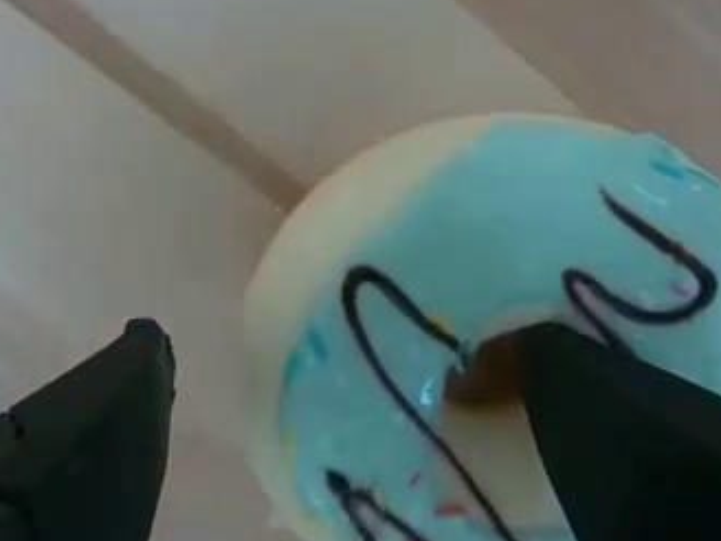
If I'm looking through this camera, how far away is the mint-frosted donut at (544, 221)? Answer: ~3.8 inches.
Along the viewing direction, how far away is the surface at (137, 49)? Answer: ~4.1 inches.
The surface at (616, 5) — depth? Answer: ~4.2 inches.
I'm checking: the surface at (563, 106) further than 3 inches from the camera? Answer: Yes.
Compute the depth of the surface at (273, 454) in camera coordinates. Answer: ~4.0 inches.
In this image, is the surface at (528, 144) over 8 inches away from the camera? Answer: No.
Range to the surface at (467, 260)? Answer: ~3.8 inches.
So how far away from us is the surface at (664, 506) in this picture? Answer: ~3.1 inches.
